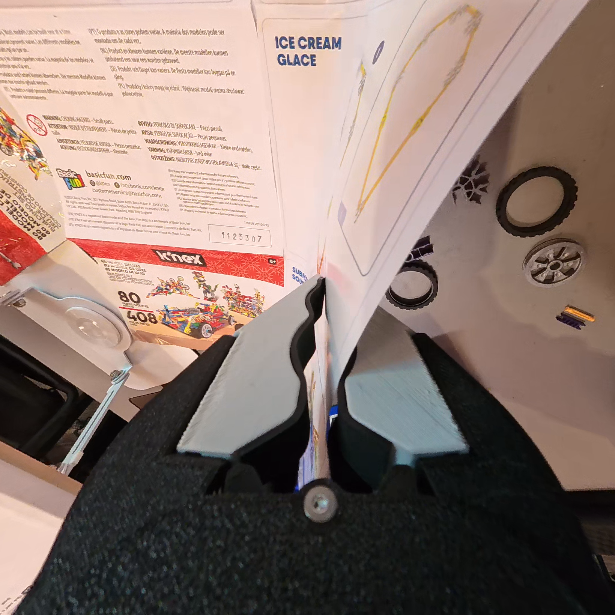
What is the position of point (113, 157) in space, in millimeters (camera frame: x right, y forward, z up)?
(-137, 227, 107)

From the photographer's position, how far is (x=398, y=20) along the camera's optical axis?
0.13 m

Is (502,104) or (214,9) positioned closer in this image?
(502,104)

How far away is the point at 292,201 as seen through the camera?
0.733 feet

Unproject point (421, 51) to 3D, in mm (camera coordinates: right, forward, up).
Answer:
(39, 100, 86)

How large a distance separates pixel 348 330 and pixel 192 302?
0.865ft

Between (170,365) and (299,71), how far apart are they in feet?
1.15

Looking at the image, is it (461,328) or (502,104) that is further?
(461,328)

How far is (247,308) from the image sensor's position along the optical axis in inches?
12.12

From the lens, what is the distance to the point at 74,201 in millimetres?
267

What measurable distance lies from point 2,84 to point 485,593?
1.121ft

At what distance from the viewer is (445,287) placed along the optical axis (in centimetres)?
24.5

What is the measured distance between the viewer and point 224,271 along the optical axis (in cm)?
28.2

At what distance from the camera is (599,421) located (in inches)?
11.93

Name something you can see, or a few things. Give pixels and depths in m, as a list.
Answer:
- unfolded instruction sheet (415, 114): 0.090 m

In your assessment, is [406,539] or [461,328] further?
[461,328]

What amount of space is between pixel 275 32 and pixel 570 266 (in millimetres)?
244

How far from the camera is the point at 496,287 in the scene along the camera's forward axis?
9.25 inches
